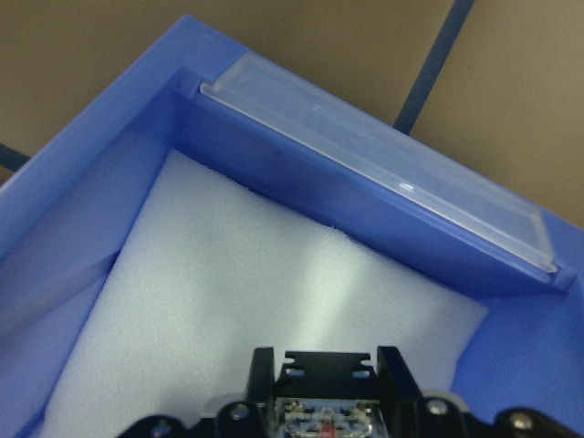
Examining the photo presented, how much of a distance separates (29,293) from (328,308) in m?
0.129

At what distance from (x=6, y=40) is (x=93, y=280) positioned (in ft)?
0.419

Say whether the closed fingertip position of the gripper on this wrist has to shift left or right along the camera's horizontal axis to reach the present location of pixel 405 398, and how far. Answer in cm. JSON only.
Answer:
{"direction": "right", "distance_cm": 2.0}

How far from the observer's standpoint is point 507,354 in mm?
189

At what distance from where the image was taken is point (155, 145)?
0.537 feet

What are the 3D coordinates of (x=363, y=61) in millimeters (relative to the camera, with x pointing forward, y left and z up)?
(222, -36, 82)

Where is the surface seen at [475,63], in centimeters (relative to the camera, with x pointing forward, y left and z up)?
(22.8, -9.8, 8.4)

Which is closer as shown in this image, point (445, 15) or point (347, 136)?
point (347, 136)

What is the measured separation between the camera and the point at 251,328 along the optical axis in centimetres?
20.4

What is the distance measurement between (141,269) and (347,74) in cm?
14.2

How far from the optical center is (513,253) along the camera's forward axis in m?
0.172

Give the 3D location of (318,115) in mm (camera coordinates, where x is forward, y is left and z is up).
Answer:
(166, -10, 40)

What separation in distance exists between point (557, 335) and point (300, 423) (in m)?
0.111

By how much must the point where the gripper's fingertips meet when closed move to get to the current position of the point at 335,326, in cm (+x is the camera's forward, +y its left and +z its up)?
(4.7, -0.8, 0.5)

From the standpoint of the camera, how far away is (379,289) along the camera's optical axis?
20.8cm

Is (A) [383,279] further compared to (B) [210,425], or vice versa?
(A) [383,279]

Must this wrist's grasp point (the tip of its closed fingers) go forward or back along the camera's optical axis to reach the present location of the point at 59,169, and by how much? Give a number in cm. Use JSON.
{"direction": "back", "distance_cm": 5.2}

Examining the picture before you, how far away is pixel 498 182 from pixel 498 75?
0.190ft

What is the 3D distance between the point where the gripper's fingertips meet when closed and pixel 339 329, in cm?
4.9

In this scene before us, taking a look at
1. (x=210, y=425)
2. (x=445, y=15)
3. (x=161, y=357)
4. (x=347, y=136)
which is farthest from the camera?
(x=445, y=15)

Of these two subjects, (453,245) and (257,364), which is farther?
(453,245)

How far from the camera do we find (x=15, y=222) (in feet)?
0.315

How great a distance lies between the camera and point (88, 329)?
7.72 inches

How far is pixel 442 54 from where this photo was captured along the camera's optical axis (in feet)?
0.741

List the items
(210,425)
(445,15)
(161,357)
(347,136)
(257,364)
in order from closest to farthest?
(210,425)
(257,364)
(347,136)
(161,357)
(445,15)

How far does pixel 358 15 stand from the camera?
0.219 meters

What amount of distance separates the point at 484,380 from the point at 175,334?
0.145 m
